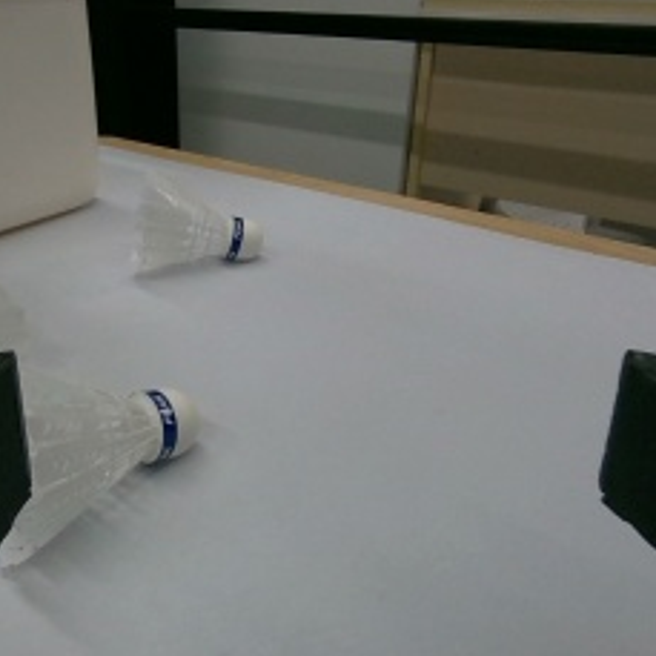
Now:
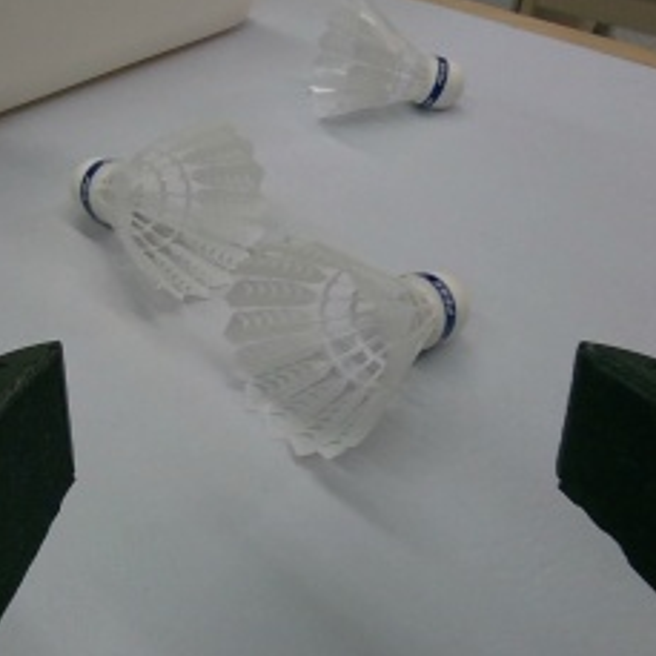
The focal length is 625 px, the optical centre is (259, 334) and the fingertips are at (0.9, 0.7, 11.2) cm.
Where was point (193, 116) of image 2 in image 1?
[17, 278]
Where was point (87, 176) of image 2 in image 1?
out of view
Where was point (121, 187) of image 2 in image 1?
out of view
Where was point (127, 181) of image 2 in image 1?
out of view
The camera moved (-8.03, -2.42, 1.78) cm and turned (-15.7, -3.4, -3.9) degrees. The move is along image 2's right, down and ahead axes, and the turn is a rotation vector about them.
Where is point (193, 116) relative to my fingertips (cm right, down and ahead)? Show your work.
Match in image 1: (17, 278)
Lens distortion: small
Without the rotation = (17, 278) rotated by (15.7, 3.4, 3.9) degrees = (55, 83)
Disparity in x = 55 − 193 = -138 px
Pixels from centre = 55 − 259 = -204 px
Depth = (focal length × move right − pixels from centre × move ahead) ÷ disparity = (625 × (-8.03) − (-204) × 1.78) ÷ (-138) = (-5018.75 − (-363.12)) ÷ (-138) = -4655.63 ÷ (-138) = 33.7 cm
Right of the camera = (x − centre x) × depth ÷ focal length = (193 − 259) × 33.7 ÷ 625 = -3.6 cm
Down from the camera = (y − centre y) × depth ÷ focal length = (116 − 334) × 33.7 ÷ 625 = -11.8 cm
Offset = (right, down, depth) − fingertips = (-3.6, -11.8, 33.7) − (0.9, 0.7, 11.2) = (-4.5, -12.5, 22.5) cm
Would the fingertips close on that exact spot? no
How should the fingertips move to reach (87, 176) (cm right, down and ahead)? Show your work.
Match in image 1: out of view, so can't triangulate
Depth ≈ 25.1 cm
Right of the camera = (x − centre x) × depth ÷ focal length = (87 − 259) × 25.1 ÷ 625 = -6.9 cm
Down from the camera = (y − centre y) × depth ÷ focal length = (176 − 334) × 25.1 ÷ 625 = -6.3 cm
Offset = (right, down, depth) − fingertips = (-6.9, -6.3, 25.1) − (0.9, 0.7, 11.2) = (-7.8, -7.0, 13.9) cm
Would the fingertips close on that exact spot? no
